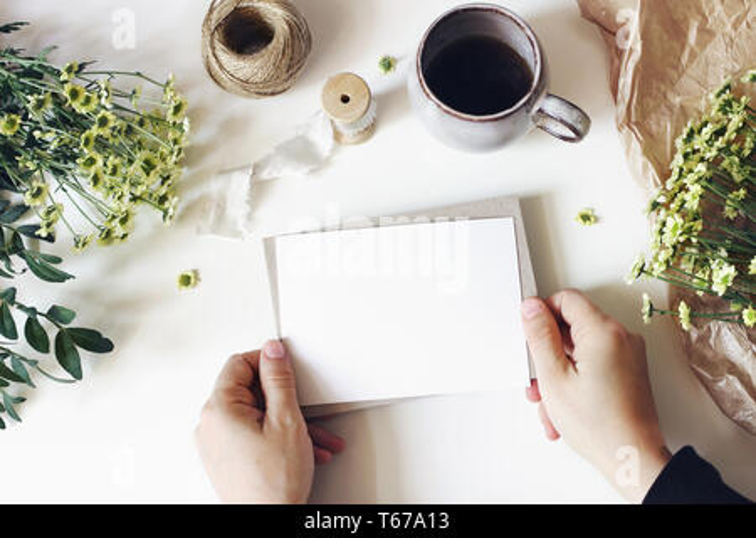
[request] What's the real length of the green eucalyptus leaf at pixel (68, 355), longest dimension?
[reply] 3.5 cm
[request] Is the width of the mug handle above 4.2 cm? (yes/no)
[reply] no
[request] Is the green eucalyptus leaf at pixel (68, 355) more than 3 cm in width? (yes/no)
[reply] no
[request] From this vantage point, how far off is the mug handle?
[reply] 55.9 cm
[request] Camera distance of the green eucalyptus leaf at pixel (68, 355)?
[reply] 61.8 cm
